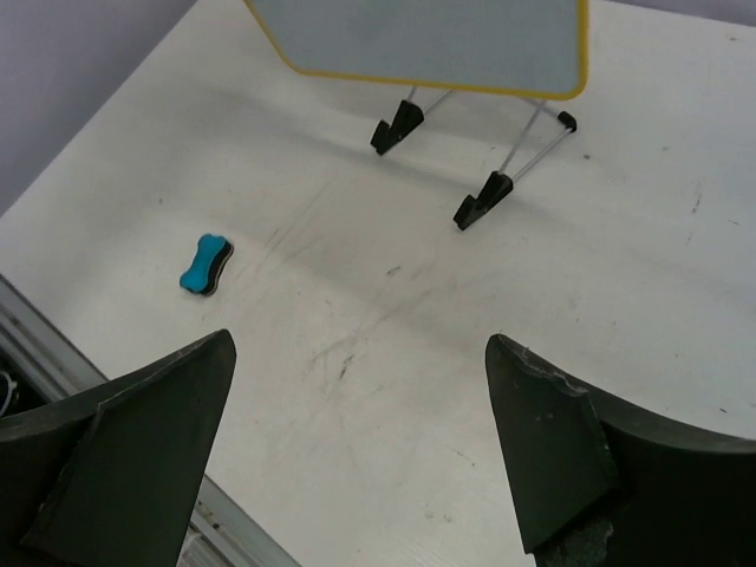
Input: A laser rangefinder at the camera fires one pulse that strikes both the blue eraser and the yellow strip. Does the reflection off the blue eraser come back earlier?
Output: No
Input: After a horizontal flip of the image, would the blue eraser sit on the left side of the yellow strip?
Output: No
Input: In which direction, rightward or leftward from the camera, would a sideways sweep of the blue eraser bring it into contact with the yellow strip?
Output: Rightward
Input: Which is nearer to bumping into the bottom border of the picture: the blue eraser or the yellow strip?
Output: The blue eraser
